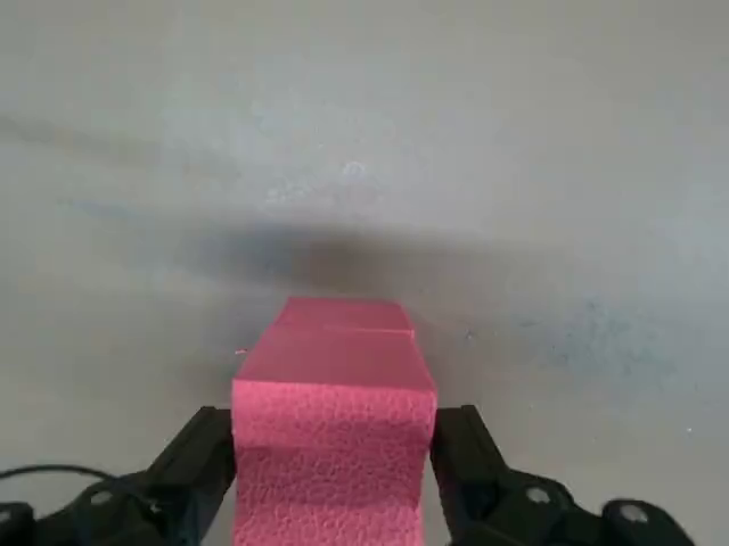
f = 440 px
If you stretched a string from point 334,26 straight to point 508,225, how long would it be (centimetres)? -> About 14.0 cm apart.
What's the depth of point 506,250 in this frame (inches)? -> 9.7 in or so.
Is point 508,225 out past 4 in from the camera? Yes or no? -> Yes
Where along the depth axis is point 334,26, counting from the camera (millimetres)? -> 224 mm or so.
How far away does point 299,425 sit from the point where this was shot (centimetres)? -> Depth: 11.7 cm.
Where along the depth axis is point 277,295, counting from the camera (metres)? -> About 0.244 m.
